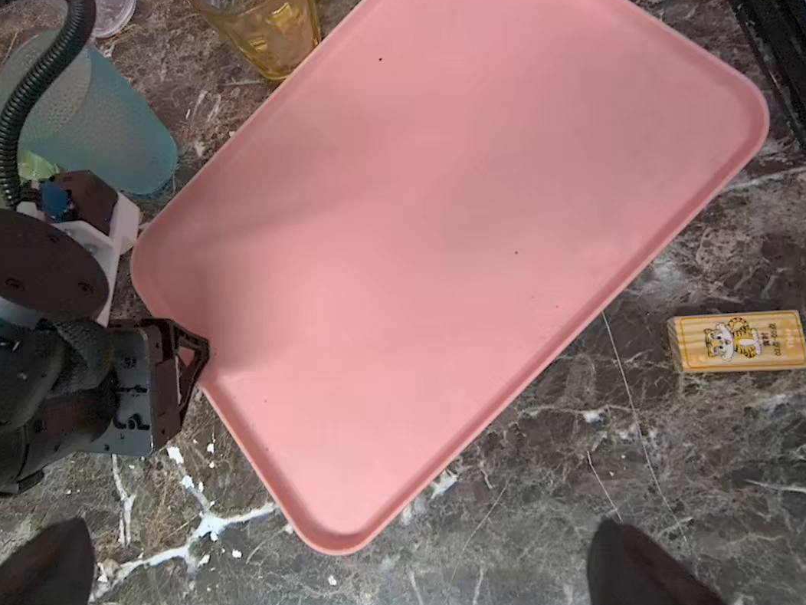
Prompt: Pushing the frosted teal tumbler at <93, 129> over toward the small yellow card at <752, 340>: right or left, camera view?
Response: right

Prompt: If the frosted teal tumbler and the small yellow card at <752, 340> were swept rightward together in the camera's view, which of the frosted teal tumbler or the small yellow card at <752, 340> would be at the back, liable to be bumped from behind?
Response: the frosted teal tumbler

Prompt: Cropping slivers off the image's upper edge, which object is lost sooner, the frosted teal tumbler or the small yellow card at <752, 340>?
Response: the frosted teal tumbler

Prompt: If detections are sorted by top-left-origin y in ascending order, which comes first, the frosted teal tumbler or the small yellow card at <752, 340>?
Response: the frosted teal tumbler

